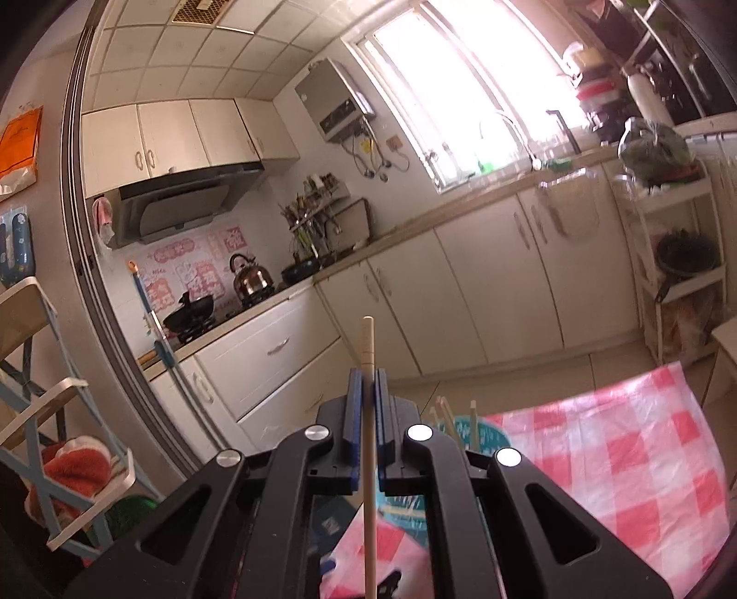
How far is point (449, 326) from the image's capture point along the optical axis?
124.4 cm

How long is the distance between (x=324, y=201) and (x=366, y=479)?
73.99 inches

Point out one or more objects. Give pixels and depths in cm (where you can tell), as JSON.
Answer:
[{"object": "chopstick", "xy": [367, 350]}, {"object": "teal holder", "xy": [484, 436], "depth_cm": 23.7}]

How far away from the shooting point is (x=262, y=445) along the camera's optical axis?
1004mm

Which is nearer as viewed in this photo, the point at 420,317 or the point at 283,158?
the point at 420,317

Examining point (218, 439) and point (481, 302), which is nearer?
point (218, 439)

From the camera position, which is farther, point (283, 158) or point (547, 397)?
point (283, 158)

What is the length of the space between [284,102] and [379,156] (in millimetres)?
1012

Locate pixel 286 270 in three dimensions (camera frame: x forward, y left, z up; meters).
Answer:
(1.681, 0.503, 0.235)

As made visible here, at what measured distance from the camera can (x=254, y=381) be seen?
1.144 m

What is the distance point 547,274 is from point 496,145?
2.791 feet

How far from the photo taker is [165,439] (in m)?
0.430

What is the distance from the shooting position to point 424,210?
160.4 centimetres

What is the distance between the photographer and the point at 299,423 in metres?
1.242

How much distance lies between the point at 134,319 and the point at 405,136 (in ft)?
6.235

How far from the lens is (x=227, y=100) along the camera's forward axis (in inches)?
56.48

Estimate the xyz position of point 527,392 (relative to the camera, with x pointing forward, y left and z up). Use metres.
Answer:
(0.990, -0.648, -0.342)

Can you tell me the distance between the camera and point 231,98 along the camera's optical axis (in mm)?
1467
